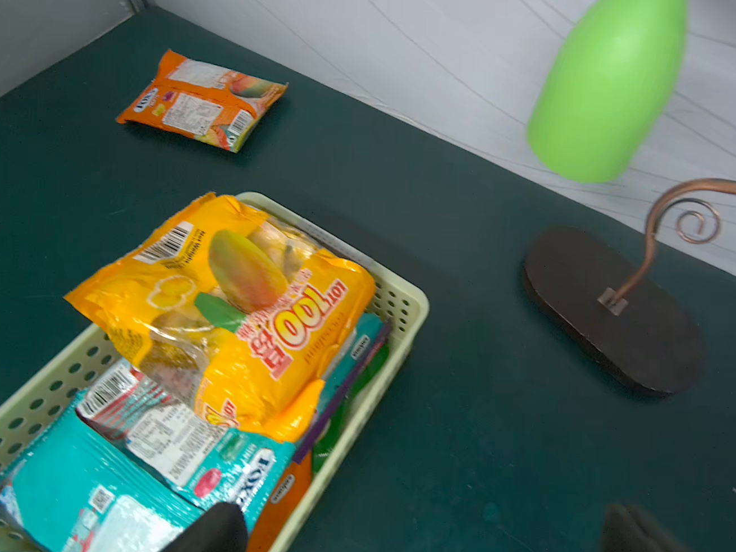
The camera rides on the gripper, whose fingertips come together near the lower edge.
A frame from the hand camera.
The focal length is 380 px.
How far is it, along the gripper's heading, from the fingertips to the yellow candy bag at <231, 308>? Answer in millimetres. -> The forward offset of the yellow candy bag at <231, 308> from the gripper's fingertips along the gripper's pointing direction is 175 mm.
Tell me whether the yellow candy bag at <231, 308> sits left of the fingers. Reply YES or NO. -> YES.
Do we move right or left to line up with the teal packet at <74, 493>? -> Compared with the jaws, the teal packet at <74, 493> is off to the left.
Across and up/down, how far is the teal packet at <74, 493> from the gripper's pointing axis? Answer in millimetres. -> To center the teal packet at <74, 493> on the tool axis, the gripper moves 228 mm to the left and 124 mm down.
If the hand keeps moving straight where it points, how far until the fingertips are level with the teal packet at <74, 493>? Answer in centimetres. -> The remaining forward travel before the fingers are even with the teal packet at <74, 493> is 10.7 cm.
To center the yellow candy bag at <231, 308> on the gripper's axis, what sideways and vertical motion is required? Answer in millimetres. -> To line the gripper up with the yellow candy bag at <231, 308> in its own frame, it should move 134 mm to the left and 30 mm down.
